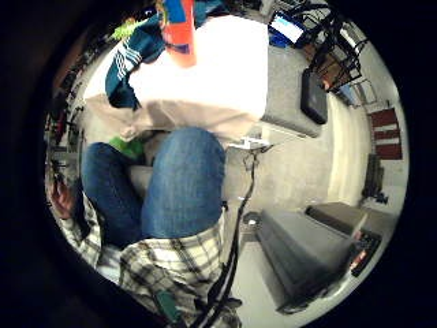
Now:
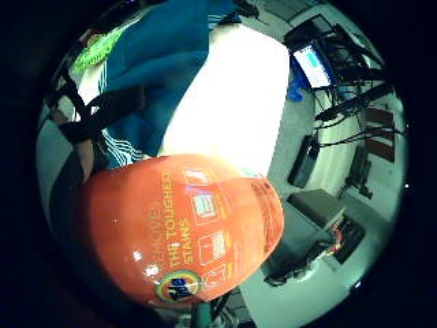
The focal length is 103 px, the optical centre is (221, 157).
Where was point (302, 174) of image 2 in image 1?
[315, 97]
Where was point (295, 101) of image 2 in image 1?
[280, 48]
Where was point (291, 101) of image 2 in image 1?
[276, 47]
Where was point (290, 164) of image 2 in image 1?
[295, 89]
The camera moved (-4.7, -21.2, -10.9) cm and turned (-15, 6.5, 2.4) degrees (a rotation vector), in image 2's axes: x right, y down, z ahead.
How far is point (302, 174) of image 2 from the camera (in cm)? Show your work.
In image 1: (315, 97)
Lens distortion: too large to triangulate
Depth by eye ~ 23.3 cm
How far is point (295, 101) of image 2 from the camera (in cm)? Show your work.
In image 1: (280, 48)
Lens distortion: too large to triangulate
Depth by eye ~ 20.3 cm
